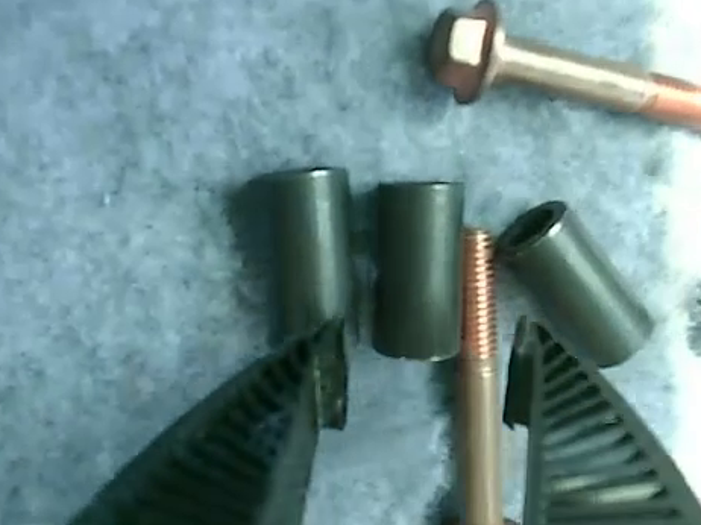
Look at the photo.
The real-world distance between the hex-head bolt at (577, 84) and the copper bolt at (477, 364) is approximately 6.0 centimeters.
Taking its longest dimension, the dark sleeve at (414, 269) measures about 3.4 centimeters.
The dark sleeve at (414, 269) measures 1.7 centimeters across.
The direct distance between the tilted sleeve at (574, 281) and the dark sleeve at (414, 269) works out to 3.3 centimeters.
